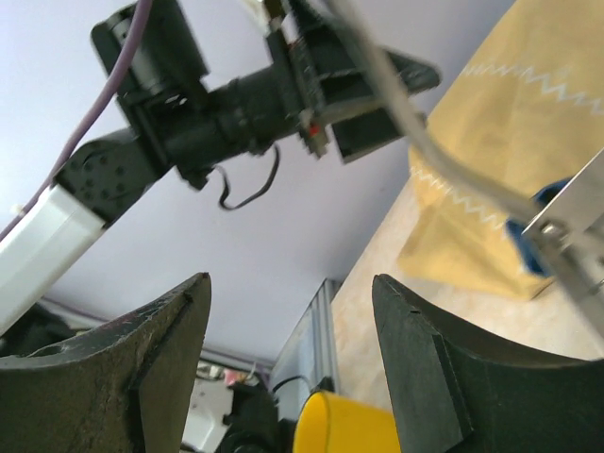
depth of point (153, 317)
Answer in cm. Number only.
10
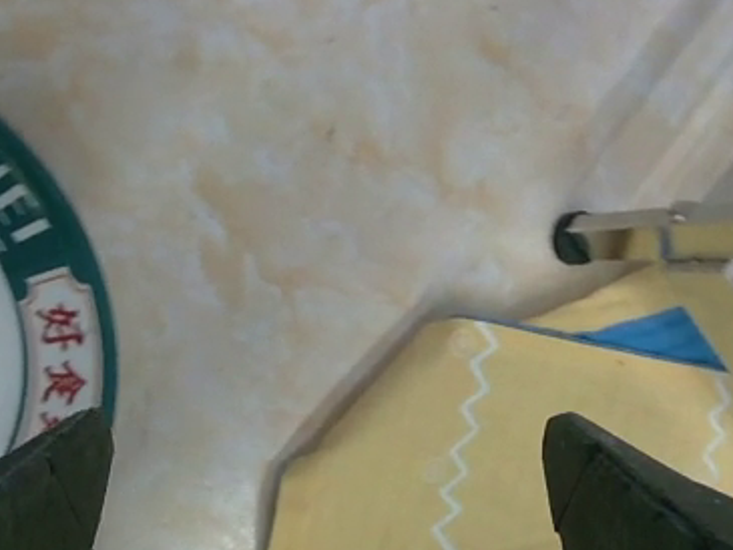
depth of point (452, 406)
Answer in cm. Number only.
30
